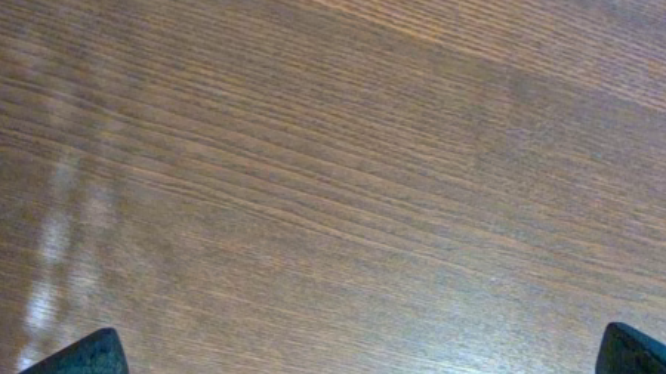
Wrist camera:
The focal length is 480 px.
The image puts the surface at column 2, row 48 at a depth of 9 inches.
The surface at column 46, row 283 lies at a distance from the surface at column 2, row 48 of about 4 inches.
The surface at column 46, row 283 sits 10 inches from the camera.
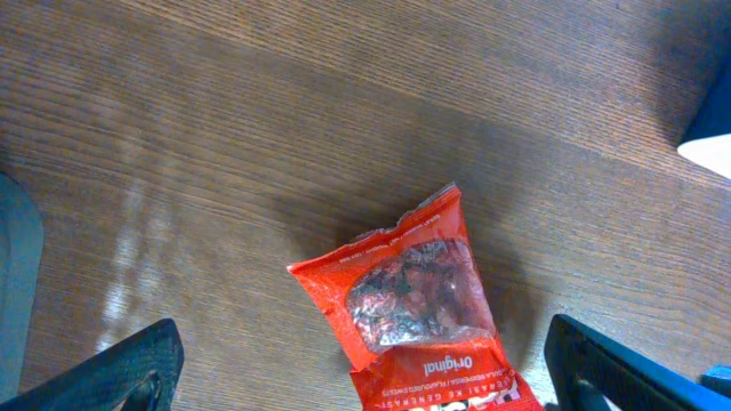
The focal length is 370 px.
The image puts the surface at column 395, row 280 at a depth of 8 inches.
The surface at column 158, row 35 lies at a distance from the surface at column 395, row 280 of about 8 inches.
The surface at column 611, row 226 sits 10 inches from the camera.
